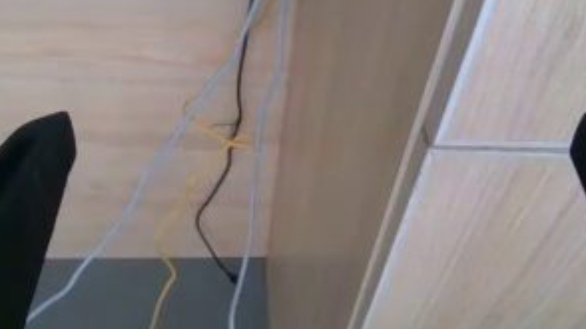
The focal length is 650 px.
Operator: What's the camera's distance to point column 264, row 176?
A: 1841 mm B: 1041 mm
Robot: B
Operator: What's the camera's distance to point column 373, row 124?
A: 446 mm B: 251 mm
Robot: A
Operator: What's the camera's distance to point column 409, row 28?
A: 1385 mm B: 714 mm C: 2689 mm D: 368 mm
Robot: D
Operator: What's the camera's distance to point column 222, row 250?
A: 713 mm B: 1185 mm C: 3274 mm D: 1970 mm
Robot: B
Operator: What's the camera's distance to point column 272, row 210?
A: 1059 mm B: 1544 mm
Robot: A
Operator: What's the camera's distance to point column 160, row 232?
A: 1890 mm B: 1139 mm C: 3133 mm D: 5196 mm
Robot: B
